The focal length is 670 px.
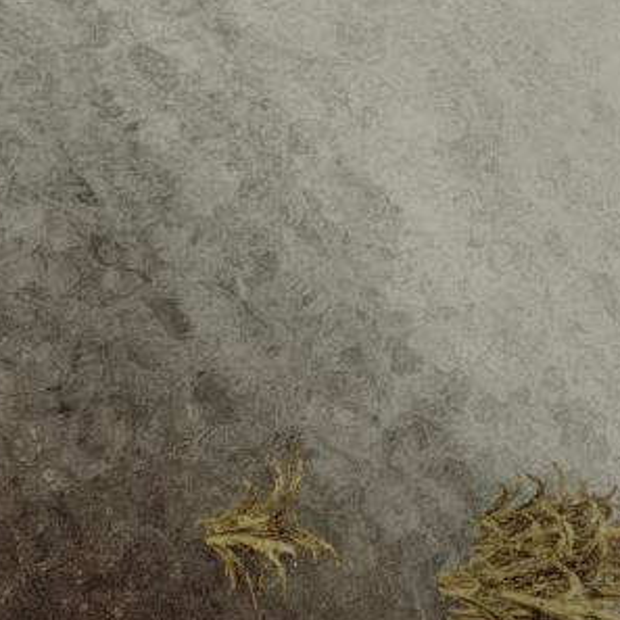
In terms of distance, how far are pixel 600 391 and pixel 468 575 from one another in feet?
11.5

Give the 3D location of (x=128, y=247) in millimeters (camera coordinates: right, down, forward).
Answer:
(-1597, -551, 5626)

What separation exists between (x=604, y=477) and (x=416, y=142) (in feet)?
13.5

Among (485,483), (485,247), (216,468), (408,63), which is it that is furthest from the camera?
(408,63)

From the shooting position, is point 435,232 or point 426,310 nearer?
point 426,310

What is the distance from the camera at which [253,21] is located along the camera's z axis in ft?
24.7

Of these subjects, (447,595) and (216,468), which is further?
(447,595)

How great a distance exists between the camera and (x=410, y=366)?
6.95 meters

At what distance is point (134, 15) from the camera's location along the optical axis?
21.6 ft

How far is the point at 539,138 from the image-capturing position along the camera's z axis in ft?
31.8

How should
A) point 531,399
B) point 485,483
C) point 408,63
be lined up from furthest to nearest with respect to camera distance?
point 408,63
point 531,399
point 485,483

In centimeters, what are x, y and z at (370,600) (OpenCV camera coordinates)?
(42, 234, 578)

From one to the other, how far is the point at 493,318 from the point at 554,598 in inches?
117

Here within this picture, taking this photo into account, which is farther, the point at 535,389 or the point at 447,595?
the point at 535,389

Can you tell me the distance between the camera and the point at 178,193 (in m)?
6.12

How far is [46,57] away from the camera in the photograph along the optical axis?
19.1 feet

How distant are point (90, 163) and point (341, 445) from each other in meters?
3.36

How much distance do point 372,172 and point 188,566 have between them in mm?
4654

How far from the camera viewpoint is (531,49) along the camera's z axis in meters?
10.4

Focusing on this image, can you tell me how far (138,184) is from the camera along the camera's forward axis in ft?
19.4

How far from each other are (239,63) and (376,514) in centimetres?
475

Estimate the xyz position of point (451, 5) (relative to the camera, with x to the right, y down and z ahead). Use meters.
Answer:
(1.90, -4.30, 9.80)

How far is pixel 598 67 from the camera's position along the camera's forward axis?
11.2 metres
